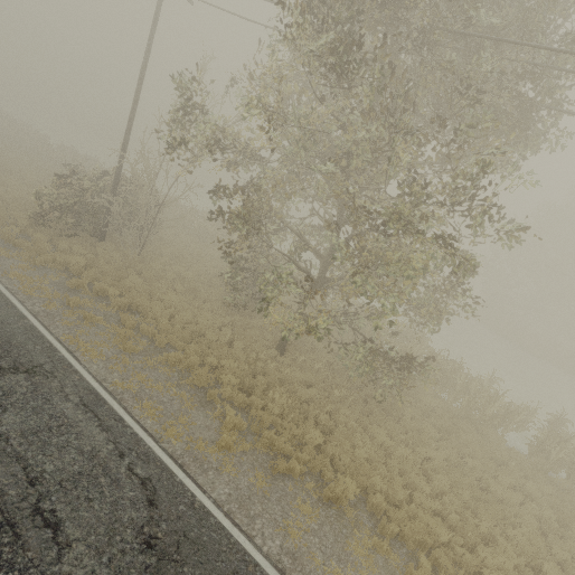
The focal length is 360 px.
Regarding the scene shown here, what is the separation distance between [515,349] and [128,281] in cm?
3437

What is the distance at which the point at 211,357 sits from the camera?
1188cm

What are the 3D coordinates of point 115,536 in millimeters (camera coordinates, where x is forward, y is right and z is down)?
(5686, -2929, 4247)

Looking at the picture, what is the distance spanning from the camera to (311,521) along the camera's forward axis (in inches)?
301

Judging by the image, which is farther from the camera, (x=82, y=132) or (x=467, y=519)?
(x=82, y=132)

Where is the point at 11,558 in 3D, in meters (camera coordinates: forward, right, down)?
(4.86, -4.07, 4.01)

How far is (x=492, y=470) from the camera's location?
1190cm

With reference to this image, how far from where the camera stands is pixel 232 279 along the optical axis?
15.0 m

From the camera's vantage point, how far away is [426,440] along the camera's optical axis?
11935mm

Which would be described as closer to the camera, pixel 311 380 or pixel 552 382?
pixel 311 380

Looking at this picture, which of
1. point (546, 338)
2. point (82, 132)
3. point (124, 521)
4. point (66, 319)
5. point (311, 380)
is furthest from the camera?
point (82, 132)

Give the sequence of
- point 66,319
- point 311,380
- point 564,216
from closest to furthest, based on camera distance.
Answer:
point 66,319, point 311,380, point 564,216

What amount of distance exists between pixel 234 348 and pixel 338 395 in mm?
4281

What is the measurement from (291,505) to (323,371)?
637 centimetres

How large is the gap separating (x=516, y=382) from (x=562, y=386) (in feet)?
21.3

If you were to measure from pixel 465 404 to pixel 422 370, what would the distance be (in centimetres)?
437

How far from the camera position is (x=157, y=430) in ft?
27.3

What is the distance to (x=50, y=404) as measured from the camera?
776cm

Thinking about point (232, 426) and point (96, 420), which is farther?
point (232, 426)

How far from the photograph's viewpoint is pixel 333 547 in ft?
24.0

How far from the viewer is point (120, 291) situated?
14.6 metres
